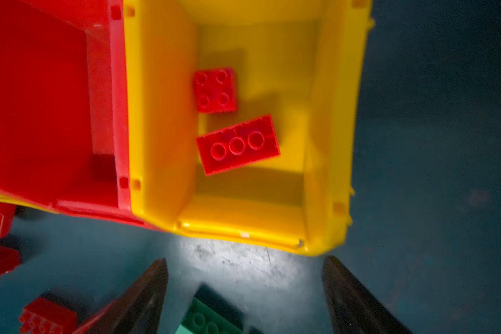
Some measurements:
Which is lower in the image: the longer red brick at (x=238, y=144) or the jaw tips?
the jaw tips
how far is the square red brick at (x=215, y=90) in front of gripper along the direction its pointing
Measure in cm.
9.8 cm
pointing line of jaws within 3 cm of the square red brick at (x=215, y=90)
no
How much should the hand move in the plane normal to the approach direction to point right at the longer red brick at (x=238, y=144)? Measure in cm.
left: 0.4 cm, up: 3.3 cm
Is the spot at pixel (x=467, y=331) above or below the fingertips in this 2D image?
below
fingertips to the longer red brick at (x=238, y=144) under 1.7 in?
no
